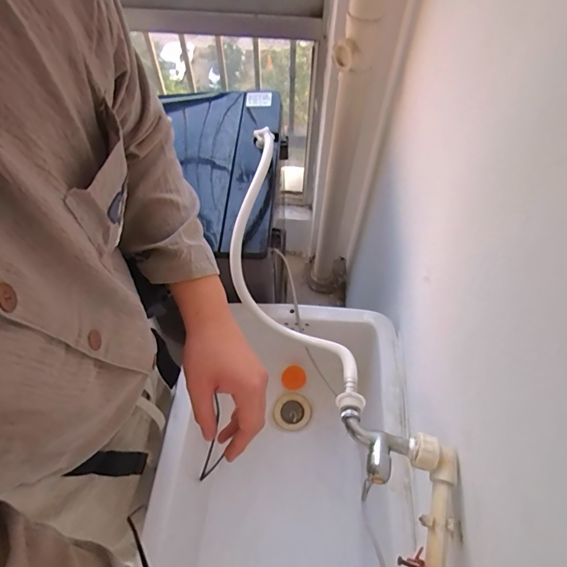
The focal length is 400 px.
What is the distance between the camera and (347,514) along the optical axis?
78.5cm

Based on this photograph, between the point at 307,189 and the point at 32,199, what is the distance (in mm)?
1452

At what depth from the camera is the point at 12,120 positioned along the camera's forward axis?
218 mm

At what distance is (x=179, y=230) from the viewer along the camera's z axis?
425mm

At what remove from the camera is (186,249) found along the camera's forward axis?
0.418m

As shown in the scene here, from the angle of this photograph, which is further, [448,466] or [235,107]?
[235,107]

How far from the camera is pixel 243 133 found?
2.943 feet

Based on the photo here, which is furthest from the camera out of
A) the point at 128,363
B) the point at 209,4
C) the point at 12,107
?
the point at 209,4

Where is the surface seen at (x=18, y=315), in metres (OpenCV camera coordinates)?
(-0.152, 0.019, 0.231)

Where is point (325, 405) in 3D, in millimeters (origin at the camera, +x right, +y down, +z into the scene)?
(93, 269, 885)

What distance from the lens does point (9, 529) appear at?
1.062 ft

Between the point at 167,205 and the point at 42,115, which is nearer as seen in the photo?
the point at 42,115

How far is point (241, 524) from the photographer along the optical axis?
783 millimetres

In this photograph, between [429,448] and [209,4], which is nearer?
[429,448]

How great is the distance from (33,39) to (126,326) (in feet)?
0.697

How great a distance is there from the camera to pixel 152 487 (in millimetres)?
648

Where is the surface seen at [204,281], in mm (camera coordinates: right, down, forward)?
(-85, -2, 435)

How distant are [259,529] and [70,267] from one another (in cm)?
71.0

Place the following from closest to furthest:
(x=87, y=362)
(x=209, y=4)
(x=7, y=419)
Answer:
(x=7, y=419) → (x=87, y=362) → (x=209, y=4)

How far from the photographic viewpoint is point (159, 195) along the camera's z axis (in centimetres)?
43.0

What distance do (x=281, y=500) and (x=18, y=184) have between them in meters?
0.785

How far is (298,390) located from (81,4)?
0.792 metres

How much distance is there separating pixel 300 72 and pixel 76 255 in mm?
1185
